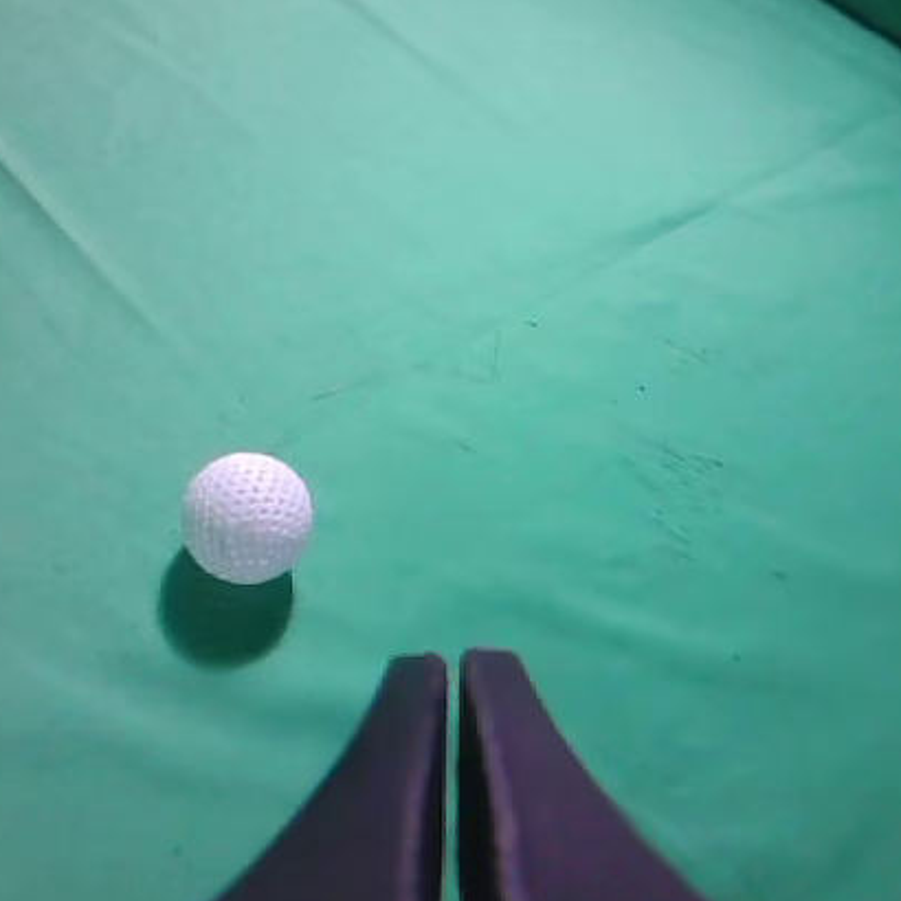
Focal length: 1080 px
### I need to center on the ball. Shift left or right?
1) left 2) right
1

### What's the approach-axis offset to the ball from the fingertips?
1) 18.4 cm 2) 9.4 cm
1

